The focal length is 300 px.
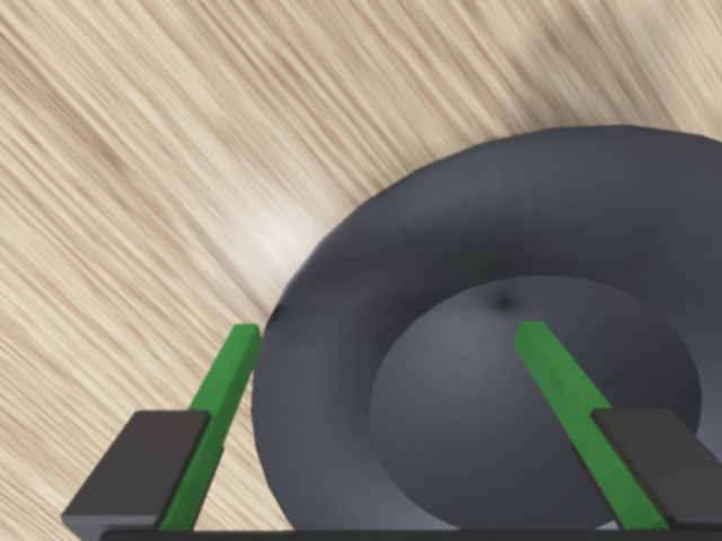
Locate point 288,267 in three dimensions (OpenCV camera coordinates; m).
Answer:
(-0.034, -0.001, 0.142)

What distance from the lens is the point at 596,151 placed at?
102mm

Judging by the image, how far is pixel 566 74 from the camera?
111mm

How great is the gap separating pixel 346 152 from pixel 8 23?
151 mm

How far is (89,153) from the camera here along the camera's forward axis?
13.7 centimetres

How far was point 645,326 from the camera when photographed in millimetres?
128

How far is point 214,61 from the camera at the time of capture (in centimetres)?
12.2

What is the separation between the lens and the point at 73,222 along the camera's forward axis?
14.7 cm

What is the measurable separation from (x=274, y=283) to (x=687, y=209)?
0.163m

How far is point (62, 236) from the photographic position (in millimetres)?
149

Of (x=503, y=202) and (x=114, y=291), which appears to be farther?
(x=114, y=291)

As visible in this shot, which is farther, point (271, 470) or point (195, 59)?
point (271, 470)

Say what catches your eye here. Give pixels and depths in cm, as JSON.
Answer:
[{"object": "plate", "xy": [439, 311], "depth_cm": 13.6}]

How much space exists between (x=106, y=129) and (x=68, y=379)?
141 millimetres

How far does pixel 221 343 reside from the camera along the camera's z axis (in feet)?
0.512

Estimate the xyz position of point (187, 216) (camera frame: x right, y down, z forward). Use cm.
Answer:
(-8.0, -2.5, 14.0)

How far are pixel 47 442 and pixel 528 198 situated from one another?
0.298 metres
